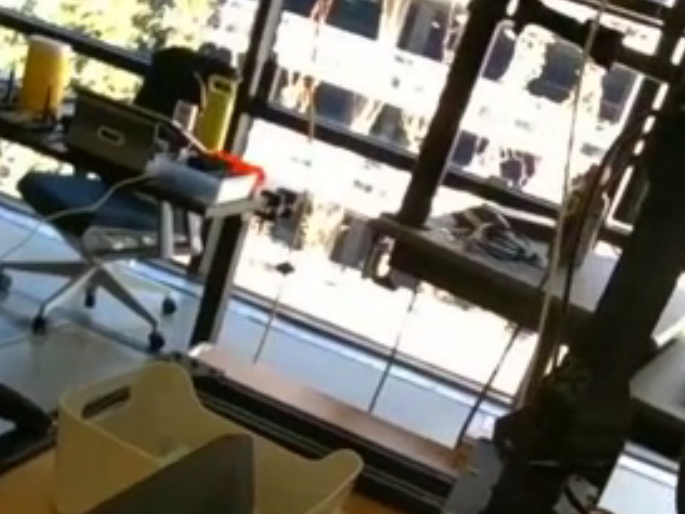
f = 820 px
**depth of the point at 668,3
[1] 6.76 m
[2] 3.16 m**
2

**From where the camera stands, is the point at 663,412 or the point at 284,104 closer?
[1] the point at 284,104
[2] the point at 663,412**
2

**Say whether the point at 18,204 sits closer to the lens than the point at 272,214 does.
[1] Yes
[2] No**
2

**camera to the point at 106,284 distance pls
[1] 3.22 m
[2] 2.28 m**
1

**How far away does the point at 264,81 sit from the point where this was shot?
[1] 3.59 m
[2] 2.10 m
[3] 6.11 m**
1

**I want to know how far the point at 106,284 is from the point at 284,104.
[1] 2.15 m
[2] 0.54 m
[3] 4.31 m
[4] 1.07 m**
4

